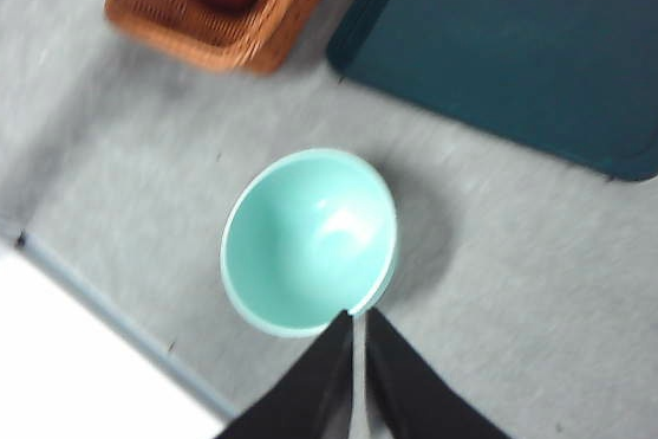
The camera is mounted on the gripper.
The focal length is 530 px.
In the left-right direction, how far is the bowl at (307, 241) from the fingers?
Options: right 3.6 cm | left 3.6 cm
left 3.6 cm

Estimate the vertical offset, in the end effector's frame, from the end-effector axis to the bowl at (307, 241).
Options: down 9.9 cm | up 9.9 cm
down 9.9 cm

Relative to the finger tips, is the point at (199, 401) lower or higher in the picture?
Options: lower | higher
lower

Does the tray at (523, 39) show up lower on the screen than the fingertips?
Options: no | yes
no

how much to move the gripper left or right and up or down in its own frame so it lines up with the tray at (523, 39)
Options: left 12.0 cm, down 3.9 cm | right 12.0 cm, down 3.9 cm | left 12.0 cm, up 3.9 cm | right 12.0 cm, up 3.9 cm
right 12.0 cm, up 3.9 cm

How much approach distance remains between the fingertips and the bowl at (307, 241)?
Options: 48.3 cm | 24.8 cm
24.8 cm

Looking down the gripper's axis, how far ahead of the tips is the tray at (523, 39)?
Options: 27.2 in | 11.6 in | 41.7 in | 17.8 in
11.6 in

